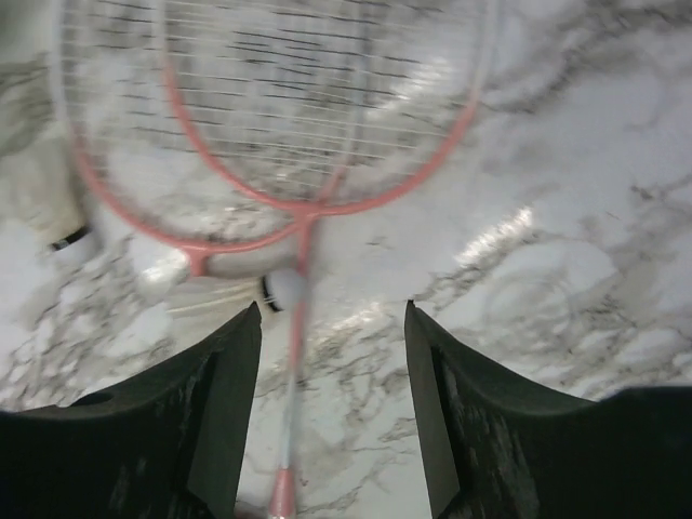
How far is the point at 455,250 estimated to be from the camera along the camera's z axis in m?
0.29

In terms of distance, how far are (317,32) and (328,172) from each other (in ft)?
0.28

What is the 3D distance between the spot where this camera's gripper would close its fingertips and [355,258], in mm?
154

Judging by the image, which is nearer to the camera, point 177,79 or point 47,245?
point 177,79

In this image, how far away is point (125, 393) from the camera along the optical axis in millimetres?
78

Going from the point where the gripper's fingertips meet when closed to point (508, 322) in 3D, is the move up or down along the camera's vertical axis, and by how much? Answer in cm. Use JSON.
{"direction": "down", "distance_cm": 2.4}

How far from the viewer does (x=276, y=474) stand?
1.183 feet

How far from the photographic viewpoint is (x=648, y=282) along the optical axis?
288 mm

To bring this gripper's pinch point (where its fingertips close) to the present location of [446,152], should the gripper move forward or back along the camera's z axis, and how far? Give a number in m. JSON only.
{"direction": "forward", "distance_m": 0.111}

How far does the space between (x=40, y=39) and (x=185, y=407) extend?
1.026 feet

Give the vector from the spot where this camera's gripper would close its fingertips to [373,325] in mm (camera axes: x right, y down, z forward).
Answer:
(24, 28, 165)

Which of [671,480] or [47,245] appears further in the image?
[47,245]

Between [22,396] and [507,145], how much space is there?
1.432ft

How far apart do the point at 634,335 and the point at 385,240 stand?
0.19m

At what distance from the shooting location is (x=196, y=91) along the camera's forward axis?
10.79 inches

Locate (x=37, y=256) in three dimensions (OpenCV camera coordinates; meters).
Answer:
(-0.239, -0.004, 0.322)

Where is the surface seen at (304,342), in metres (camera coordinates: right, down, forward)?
(-0.034, 0.061, 0.323)

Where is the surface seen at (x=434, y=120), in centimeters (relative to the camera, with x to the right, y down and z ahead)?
(5.4, -9.0, 27.0)

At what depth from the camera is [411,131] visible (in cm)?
27.3

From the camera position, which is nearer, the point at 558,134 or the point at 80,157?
the point at 558,134

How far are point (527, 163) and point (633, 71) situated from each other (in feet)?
0.26

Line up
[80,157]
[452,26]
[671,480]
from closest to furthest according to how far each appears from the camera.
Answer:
[671,480]
[452,26]
[80,157]

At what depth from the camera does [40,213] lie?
0.27 meters

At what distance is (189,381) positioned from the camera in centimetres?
8.5

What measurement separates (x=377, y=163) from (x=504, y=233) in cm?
9.8

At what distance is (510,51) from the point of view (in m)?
0.26

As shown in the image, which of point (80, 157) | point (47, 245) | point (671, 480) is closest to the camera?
point (671, 480)
